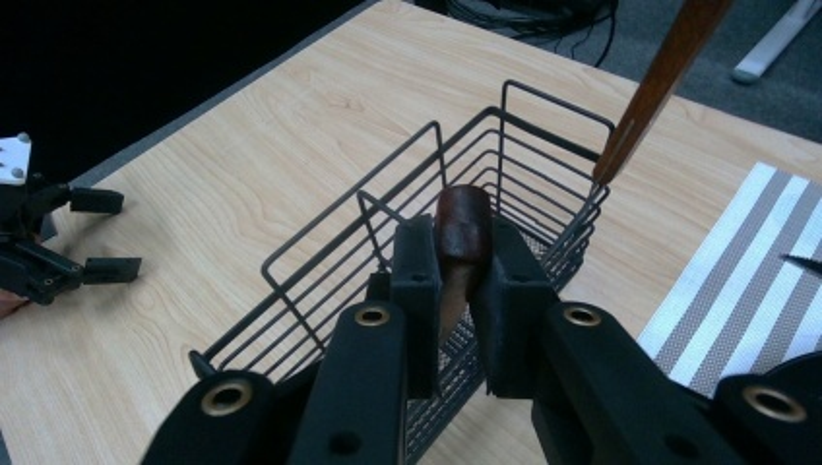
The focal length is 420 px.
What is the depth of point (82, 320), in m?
0.35
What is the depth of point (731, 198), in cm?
33.3
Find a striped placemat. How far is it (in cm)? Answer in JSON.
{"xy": [735, 322], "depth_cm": 27.8}
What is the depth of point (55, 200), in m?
0.37
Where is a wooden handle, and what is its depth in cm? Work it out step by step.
Position in the image: (671, 59)
Edge pixels: (644, 79), (670, 96)
Size in pixels = sqrt((670 - 644)**2 + (96 - 79)**2) = 31 px
Physical size ~ 1.1 cm
Distance from the camera = focal length * physical size / size in pixels = 420 * 1.1 / 31 = 14.9 cm
